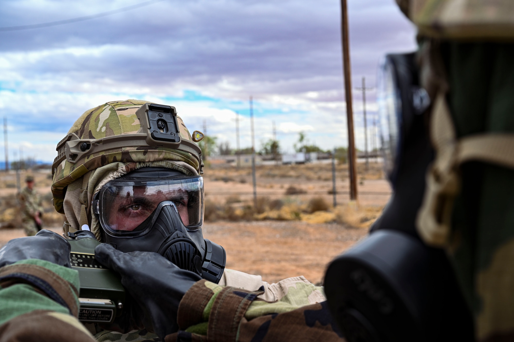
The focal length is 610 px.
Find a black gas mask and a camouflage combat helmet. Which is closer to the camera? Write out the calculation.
Black gas mask: at (394, 246), depth ≈ 48.2 cm
Camouflage combat helmet: at (116, 153), depth ≈ 108.9 cm
Comparison: 48.2 < 108.9
Answer: black gas mask
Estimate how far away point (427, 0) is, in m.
0.467
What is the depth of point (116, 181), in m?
1.051
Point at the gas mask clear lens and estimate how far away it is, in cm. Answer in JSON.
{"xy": [397, 106], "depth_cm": 49.2}
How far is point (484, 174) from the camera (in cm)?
45.0
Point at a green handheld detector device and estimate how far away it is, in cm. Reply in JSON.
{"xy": [94, 282], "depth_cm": 79.6}
